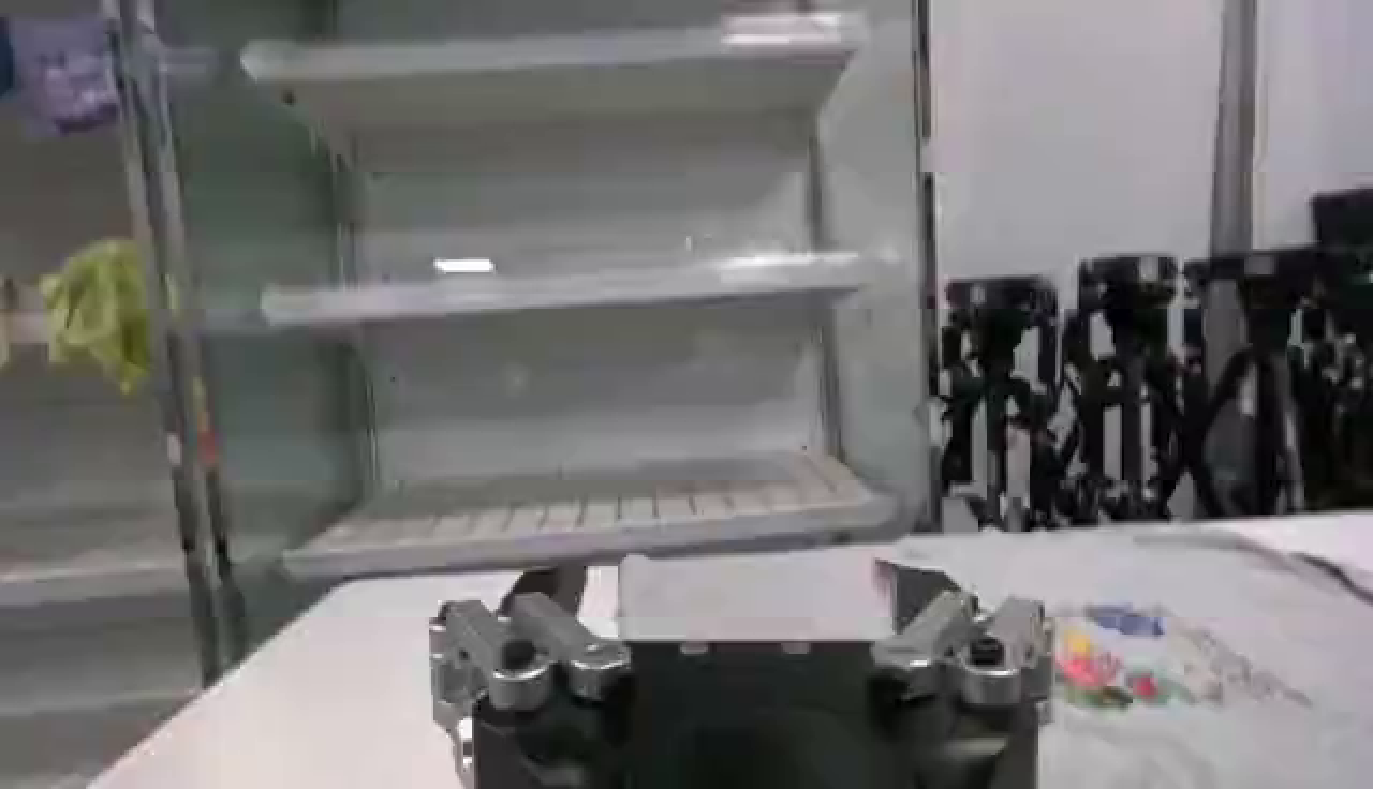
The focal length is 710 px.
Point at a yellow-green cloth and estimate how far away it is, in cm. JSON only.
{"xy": [93, 292], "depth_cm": 96.3}
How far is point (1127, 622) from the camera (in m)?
0.529
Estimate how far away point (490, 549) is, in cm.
104.6
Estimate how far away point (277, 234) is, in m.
1.130
